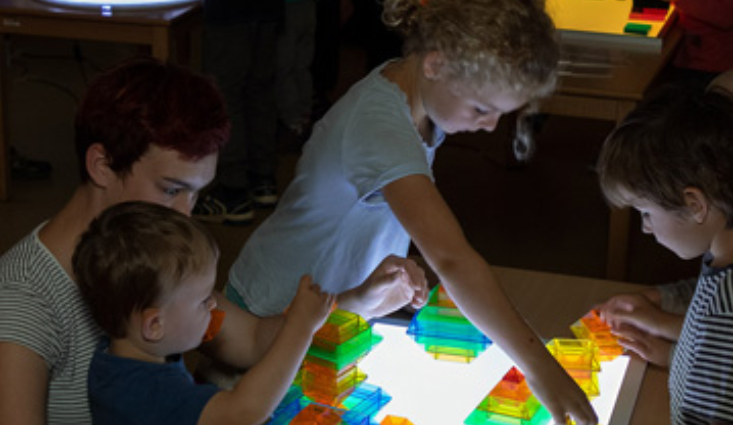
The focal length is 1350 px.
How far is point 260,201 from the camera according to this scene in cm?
495

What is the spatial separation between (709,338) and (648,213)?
0.19 m

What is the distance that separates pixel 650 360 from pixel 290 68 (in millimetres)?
3662

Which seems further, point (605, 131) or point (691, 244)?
point (605, 131)

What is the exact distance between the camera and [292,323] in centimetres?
170

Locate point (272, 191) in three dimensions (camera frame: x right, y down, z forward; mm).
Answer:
(-346, -79, 4981)

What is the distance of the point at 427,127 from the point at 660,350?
517 mm

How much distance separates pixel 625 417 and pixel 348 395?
1.31 feet

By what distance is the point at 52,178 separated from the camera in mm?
5195

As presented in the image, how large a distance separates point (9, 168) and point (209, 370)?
292cm

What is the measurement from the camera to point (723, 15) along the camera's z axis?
4532 mm

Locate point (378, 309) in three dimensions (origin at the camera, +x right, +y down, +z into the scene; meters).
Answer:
(0.02, 0.16, 2.15)

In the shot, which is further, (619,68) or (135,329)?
(619,68)

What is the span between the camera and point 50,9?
4.57 metres

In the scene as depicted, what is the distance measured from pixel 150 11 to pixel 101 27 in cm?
17

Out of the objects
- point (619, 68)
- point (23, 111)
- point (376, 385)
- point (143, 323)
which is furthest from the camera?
point (23, 111)

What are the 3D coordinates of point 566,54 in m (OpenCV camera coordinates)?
(0.61, -0.48, 4.11)

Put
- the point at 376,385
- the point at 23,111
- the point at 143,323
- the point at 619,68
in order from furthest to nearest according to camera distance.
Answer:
the point at 23,111, the point at 619,68, the point at 376,385, the point at 143,323

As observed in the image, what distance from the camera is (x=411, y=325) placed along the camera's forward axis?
2.16 metres

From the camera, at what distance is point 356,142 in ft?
6.88

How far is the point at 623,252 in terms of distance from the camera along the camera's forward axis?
3786 mm

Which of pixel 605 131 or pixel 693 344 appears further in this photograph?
pixel 605 131

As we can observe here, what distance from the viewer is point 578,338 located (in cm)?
217
